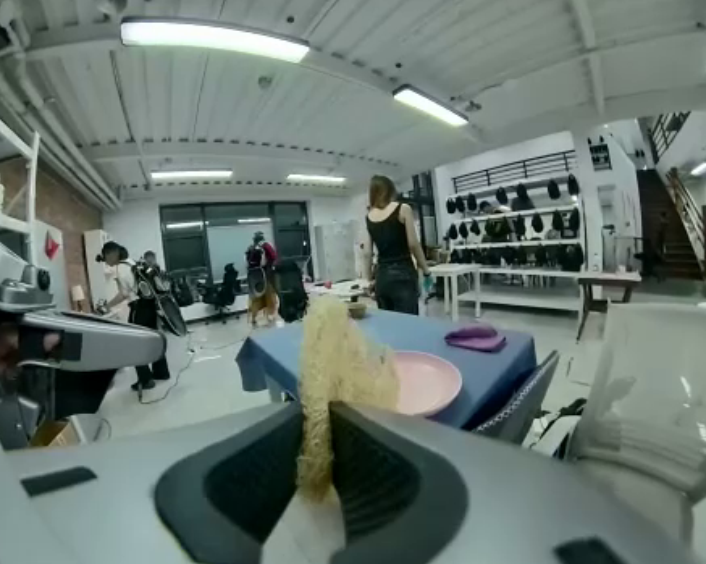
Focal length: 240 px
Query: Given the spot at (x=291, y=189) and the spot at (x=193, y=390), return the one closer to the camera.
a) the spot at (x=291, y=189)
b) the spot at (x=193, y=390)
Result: b)
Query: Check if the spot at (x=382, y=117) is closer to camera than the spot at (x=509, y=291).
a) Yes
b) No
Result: a)
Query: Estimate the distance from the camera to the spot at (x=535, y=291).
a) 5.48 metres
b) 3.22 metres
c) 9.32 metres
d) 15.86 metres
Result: b)
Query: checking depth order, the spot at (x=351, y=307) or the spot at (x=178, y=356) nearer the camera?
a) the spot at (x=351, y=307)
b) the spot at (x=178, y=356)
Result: a)
